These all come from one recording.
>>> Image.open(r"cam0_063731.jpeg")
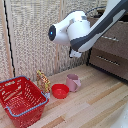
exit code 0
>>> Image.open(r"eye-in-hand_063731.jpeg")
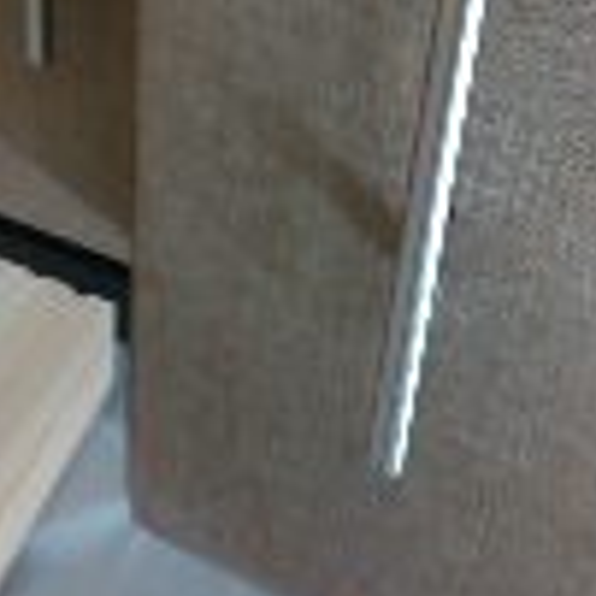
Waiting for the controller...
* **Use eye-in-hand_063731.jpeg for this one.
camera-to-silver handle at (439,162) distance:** 7 in
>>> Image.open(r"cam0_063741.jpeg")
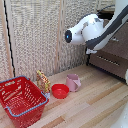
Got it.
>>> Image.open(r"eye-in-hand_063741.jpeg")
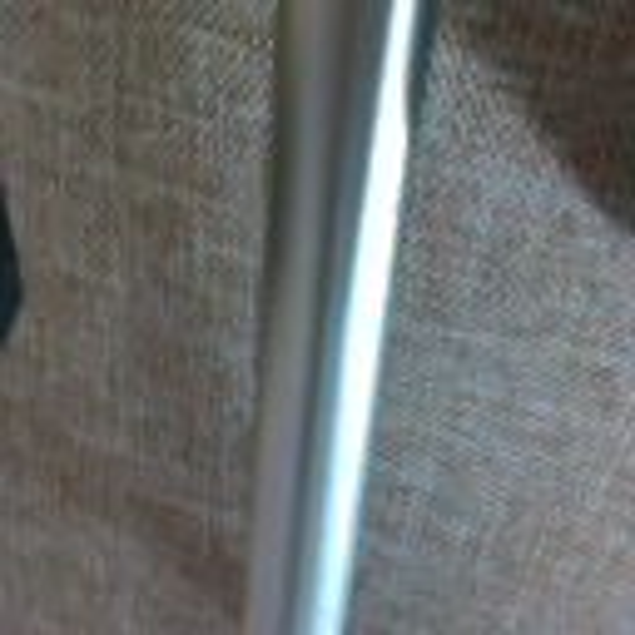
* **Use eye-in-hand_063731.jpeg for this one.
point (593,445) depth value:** 9 in
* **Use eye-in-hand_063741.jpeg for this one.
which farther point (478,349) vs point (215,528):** point (215,528)
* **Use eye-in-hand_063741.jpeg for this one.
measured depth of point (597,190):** 3 in
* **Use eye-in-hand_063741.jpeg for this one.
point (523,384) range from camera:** 3 in
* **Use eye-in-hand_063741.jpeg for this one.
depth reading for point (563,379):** 3 in
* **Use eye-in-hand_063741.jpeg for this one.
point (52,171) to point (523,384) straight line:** 3 in
